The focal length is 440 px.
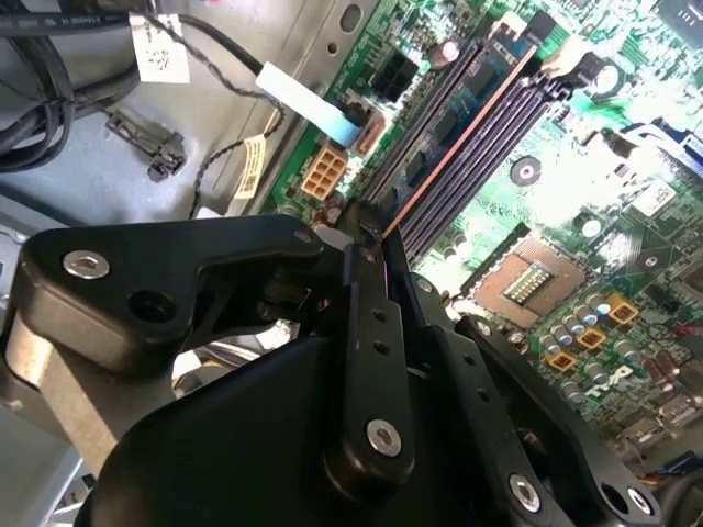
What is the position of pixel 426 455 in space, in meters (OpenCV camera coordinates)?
(0.013, 0.033, 0.074)

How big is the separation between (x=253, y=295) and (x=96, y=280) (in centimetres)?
4.1

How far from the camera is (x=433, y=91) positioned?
0.495ft

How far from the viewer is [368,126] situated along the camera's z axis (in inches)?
6.06

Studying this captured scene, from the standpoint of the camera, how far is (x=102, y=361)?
2.61 inches

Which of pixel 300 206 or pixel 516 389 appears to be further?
pixel 300 206

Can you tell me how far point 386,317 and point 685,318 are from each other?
19.0 centimetres

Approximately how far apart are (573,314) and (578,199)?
6.0cm

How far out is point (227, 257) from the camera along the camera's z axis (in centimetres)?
8.9

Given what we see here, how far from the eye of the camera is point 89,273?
2.69 inches

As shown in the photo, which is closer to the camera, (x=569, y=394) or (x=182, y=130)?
(x=182, y=130)

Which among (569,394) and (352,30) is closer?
(352,30)

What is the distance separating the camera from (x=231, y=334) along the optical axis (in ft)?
0.34

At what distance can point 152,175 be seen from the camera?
0.582ft

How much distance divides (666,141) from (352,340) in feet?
0.50

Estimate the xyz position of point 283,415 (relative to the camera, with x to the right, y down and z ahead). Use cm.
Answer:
(-1.0, 2.4, 6.8)

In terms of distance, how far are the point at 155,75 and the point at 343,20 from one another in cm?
6.9

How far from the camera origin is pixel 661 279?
0.20 metres

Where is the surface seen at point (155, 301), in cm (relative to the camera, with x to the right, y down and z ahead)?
(-3.2, 0.6, 7.2)

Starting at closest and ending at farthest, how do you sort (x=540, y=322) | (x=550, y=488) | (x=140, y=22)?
(x=550, y=488) → (x=140, y=22) → (x=540, y=322)

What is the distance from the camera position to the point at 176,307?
0.234 ft

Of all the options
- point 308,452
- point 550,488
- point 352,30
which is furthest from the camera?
point 352,30

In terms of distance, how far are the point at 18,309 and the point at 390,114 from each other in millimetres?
127
